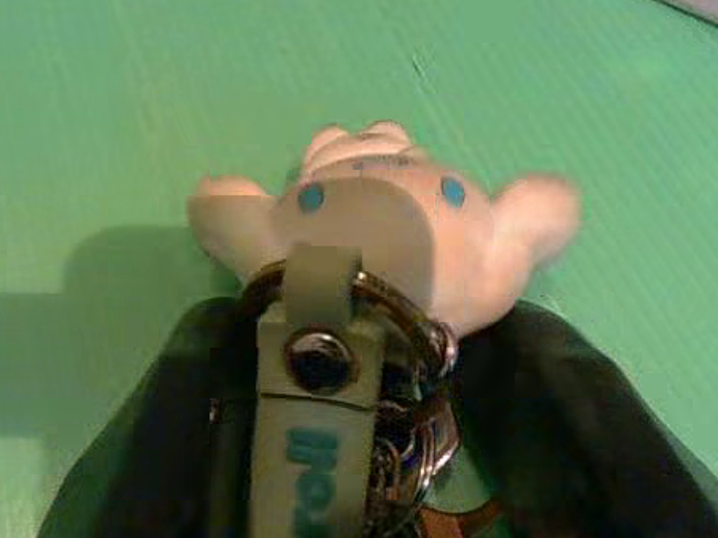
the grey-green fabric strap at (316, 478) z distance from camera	8.1 centimeters
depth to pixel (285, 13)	13.0 centimeters
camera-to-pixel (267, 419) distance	8.4 centimeters
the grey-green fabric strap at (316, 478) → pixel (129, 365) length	3.2 centimeters
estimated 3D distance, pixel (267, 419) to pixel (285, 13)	8.4 centimeters
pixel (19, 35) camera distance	12.3 centimeters
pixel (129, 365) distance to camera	9.2 centimeters
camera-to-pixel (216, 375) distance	8.3 centimeters
